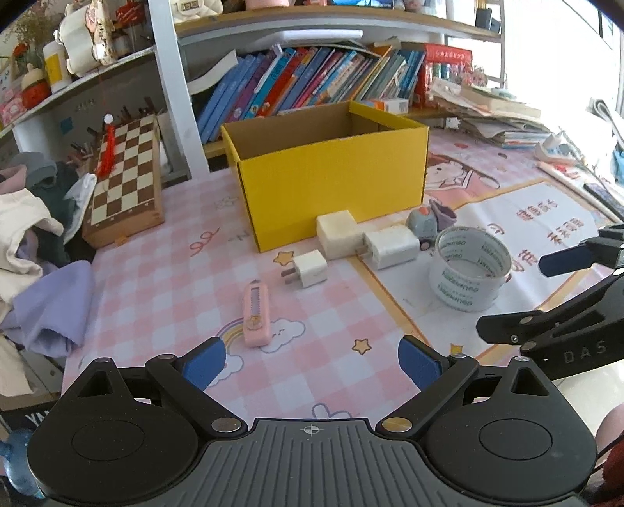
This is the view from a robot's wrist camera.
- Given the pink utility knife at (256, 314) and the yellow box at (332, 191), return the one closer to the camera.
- The pink utility knife.
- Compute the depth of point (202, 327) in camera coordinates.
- Approx. 26.9 cm.
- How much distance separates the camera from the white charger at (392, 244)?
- Approx. 29.4 cm.
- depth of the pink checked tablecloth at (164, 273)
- Approx. 33.6 cm.
